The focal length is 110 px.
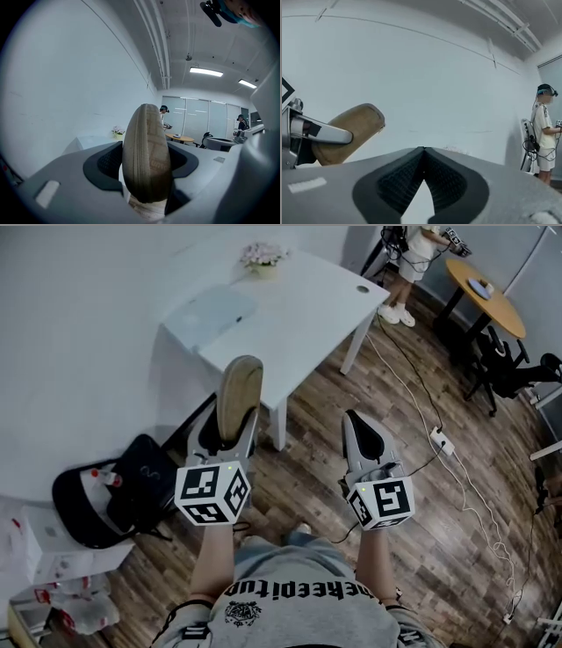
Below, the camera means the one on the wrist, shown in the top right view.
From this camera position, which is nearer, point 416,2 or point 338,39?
point 338,39

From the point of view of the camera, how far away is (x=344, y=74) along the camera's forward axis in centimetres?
79.3

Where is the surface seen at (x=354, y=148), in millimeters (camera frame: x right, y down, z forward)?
(-133, 75, 199)

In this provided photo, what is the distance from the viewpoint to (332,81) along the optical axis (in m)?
0.757

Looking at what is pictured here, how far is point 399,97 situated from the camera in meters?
0.917

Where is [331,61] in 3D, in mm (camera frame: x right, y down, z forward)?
(-812, -417, 760)

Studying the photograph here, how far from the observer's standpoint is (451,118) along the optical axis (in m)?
1.033

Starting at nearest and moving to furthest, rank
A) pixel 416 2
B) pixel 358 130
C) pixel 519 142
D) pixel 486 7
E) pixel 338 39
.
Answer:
pixel 358 130, pixel 338 39, pixel 486 7, pixel 416 2, pixel 519 142

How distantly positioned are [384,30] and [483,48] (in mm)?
1356

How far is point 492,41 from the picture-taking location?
1435mm

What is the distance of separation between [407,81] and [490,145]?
1139 mm

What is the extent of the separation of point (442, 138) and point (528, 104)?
179.6cm

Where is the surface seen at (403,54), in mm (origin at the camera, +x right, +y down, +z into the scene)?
(-184, -548, 963)

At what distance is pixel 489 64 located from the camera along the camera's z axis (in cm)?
130.6

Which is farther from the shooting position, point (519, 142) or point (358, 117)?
point (519, 142)

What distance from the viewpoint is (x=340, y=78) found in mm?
779

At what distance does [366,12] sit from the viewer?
2.872ft

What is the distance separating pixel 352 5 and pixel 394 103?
1331mm

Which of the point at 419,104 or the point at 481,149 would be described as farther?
the point at 481,149

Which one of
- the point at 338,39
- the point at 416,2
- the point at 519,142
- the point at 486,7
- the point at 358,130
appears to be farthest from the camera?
the point at 519,142

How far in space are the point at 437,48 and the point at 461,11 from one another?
111.4 centimetres

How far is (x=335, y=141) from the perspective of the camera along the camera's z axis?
16.5cm

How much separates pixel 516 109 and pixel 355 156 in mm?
2034
